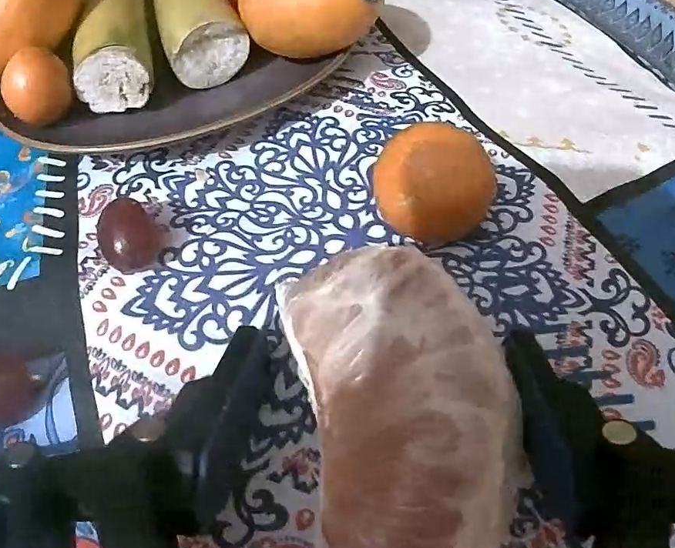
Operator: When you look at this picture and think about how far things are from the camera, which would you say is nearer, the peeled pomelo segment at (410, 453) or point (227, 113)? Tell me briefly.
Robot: The peeled pomelo segment at (410, 453) is in front.
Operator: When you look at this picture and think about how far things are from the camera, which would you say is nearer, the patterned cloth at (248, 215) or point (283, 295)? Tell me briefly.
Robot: Point (283, 295) is in front.
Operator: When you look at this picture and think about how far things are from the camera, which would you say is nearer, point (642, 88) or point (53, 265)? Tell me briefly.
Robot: Point (53, 265) is in front.
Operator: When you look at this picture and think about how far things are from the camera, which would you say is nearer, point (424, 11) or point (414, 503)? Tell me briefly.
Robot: Point (414, 503) is in front.
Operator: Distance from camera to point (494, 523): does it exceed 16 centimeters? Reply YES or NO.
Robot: NO
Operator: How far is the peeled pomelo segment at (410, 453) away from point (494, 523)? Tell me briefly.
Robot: Estimated: 2.2 centimeters.
